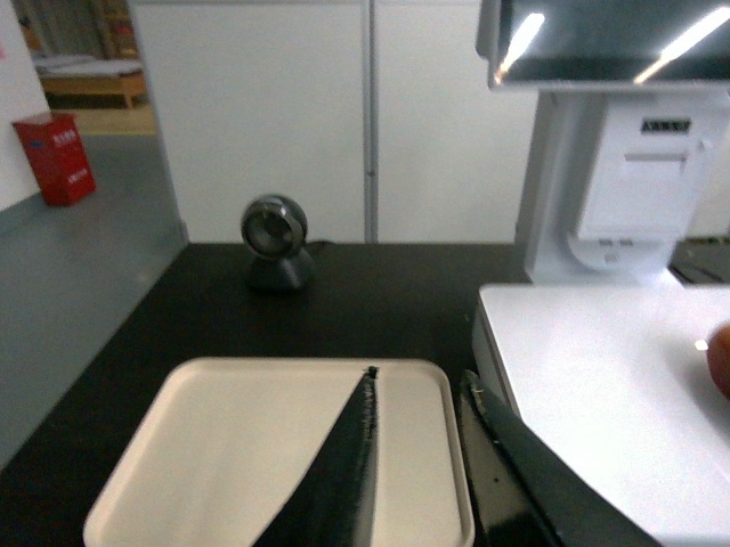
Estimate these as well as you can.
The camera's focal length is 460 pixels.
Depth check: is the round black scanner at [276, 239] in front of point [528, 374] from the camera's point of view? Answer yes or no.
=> no
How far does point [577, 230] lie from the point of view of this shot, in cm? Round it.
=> Roughly 51 centimeters.
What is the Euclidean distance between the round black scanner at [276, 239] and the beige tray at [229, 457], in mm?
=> It's about 302 millimeters.
